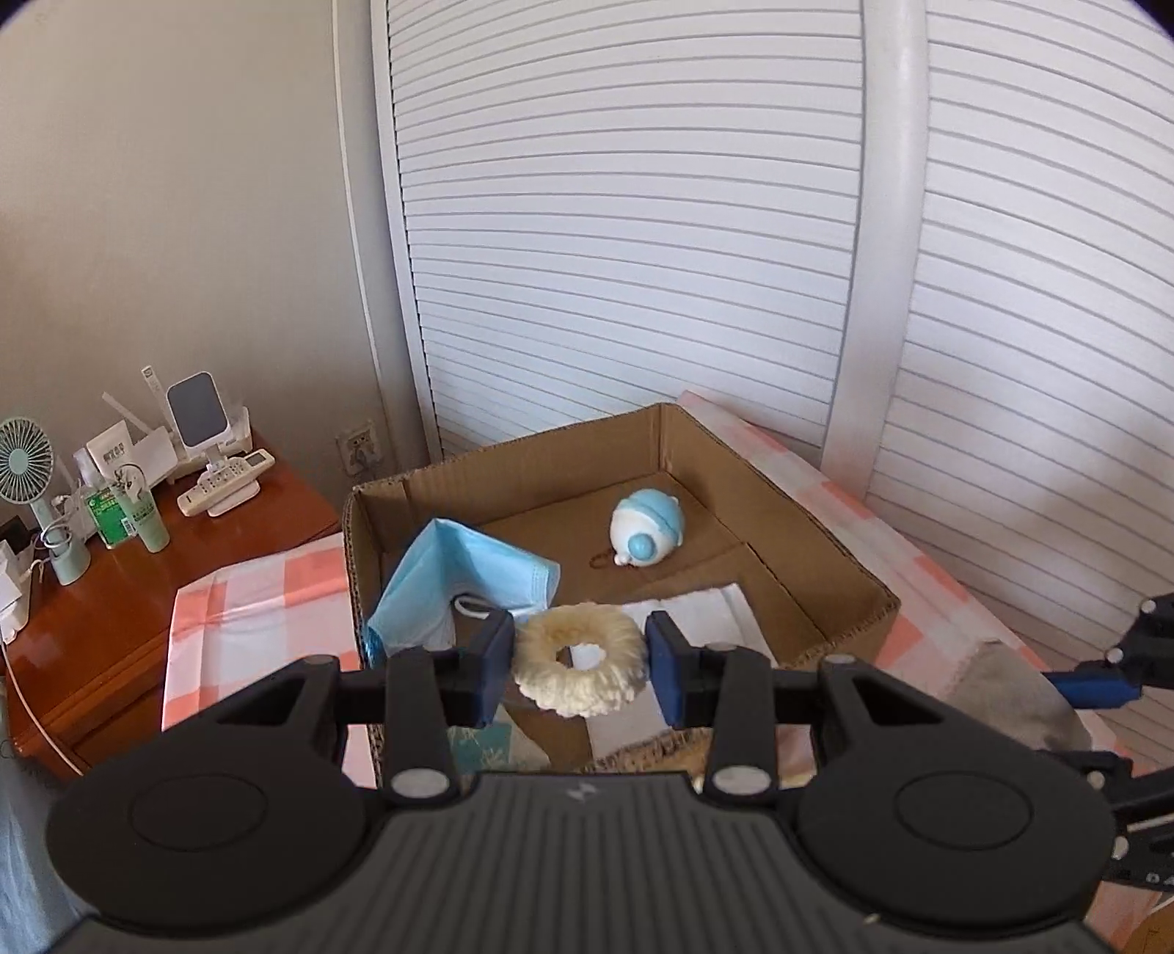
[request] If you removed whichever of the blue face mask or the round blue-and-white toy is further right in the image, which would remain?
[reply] The blue face mask.
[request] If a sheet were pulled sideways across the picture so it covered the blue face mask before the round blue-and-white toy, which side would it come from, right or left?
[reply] Left.
